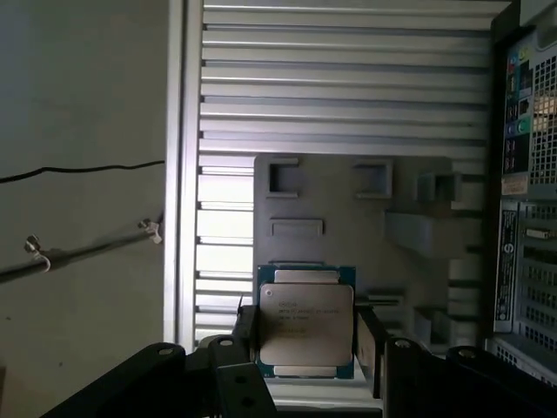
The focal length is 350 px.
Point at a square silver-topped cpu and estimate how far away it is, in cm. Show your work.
Location: (306, 322)
Endpoints: (306, 284), (306, 366)
Size in pixels = 366 - 284 = 82 px
Actual size ≈ 3.8 cm
Depth = focal length · actual size / size in pixels = 350 · 3.8 / 82 = 16.2 cm
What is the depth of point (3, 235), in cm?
125.7
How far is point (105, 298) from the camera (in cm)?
125.6
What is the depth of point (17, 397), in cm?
129.3
